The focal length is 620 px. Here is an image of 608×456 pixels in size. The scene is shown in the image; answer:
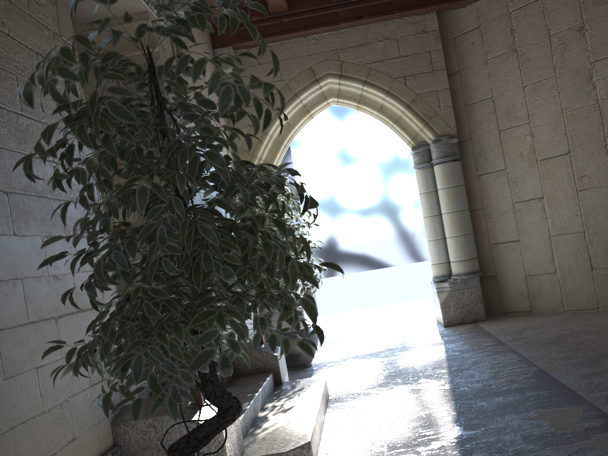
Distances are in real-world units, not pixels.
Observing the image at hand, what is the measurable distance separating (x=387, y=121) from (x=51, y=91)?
4936 mm

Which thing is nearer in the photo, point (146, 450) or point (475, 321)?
point (146, 450)

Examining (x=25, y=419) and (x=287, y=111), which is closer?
(x=25, y=419)

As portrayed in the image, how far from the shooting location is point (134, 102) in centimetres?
401

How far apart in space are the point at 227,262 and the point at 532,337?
11.8ft

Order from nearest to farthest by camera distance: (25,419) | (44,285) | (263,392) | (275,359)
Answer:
(25,419) → (44,285) → (263,392) → (275,359)

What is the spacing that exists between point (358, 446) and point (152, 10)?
9.47ft

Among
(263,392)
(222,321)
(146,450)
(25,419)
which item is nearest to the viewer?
(222,321)

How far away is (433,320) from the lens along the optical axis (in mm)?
6389

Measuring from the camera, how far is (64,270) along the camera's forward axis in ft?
7.28

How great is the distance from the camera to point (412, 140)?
19.8 feet

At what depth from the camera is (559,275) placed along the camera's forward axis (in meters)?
5.43

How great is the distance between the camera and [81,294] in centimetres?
231

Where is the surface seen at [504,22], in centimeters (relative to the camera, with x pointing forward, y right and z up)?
(561, 180, 184)

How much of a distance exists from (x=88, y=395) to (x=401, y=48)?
4655 mm

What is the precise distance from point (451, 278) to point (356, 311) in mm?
2886

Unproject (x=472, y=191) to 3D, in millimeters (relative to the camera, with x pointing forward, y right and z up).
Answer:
(6026, 1637, 356)

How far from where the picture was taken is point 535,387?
126 inches

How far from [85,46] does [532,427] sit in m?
2.24

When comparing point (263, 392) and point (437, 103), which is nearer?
point (263, 392)

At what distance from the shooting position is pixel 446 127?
585 centimetres

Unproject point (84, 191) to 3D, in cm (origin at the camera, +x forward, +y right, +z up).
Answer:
(157, -55, 9)

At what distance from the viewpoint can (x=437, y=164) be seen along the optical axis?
19.2ft
